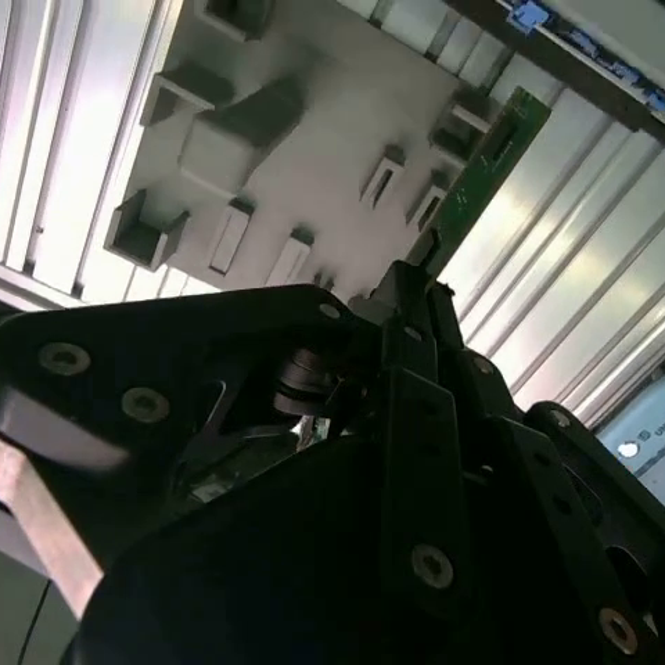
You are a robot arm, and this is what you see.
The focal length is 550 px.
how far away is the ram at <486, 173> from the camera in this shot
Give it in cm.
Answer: about 16.2 cm
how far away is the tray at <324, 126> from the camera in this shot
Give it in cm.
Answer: about 35.9 cm
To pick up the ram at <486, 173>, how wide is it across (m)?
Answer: about 0.012 m
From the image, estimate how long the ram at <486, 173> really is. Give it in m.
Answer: about 0.057 m
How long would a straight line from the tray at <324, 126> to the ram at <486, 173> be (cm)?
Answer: about 22.5 cm
